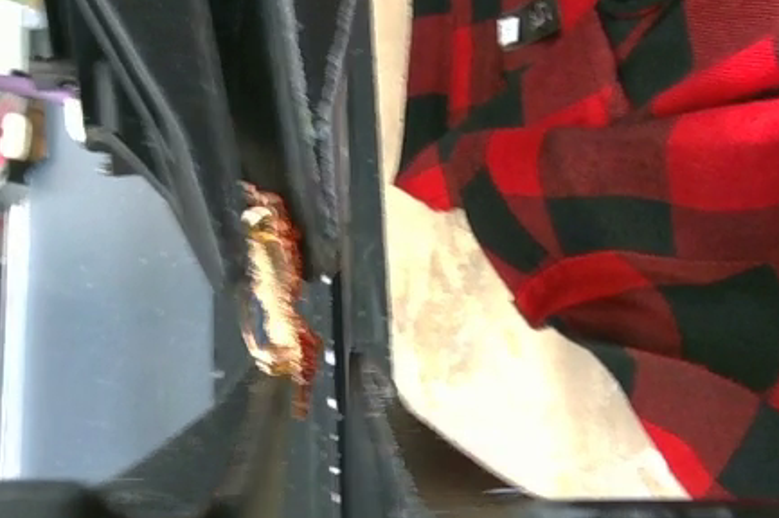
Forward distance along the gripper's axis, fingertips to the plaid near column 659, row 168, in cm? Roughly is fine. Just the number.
7
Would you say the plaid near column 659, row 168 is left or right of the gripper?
right
